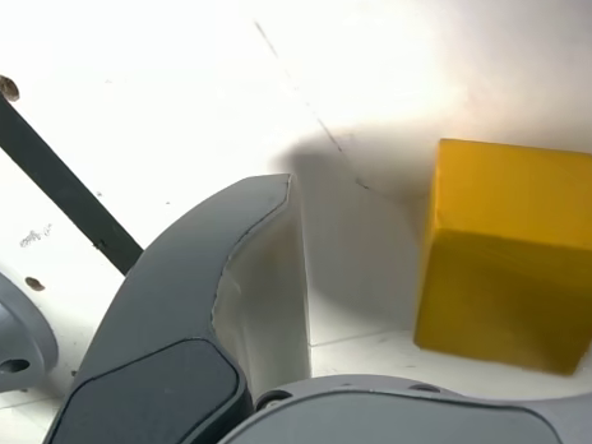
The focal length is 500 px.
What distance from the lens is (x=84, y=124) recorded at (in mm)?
164

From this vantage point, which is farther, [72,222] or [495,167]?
[72,222]

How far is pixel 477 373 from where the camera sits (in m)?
0.187

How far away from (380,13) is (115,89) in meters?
0.083

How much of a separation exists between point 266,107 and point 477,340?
8.4 cm

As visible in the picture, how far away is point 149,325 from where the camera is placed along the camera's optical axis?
0.257 feet

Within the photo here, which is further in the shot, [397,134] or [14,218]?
[14,218]

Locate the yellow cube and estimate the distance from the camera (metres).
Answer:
(522,250), 0.101 metres

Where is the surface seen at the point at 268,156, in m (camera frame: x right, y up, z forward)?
(-0.008, 0.020, 0.153)

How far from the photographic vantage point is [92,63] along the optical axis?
14.9 cm

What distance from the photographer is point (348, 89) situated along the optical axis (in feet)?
0.437

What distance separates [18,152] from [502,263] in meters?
0.166

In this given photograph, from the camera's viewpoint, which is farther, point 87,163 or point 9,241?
point 9,241

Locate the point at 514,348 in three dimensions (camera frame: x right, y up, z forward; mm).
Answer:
(51, -30, 116)

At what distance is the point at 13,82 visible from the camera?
0.161 meters

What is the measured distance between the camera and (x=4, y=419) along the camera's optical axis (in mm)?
337

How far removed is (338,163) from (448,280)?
53mm

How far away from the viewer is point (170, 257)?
0.301 ft
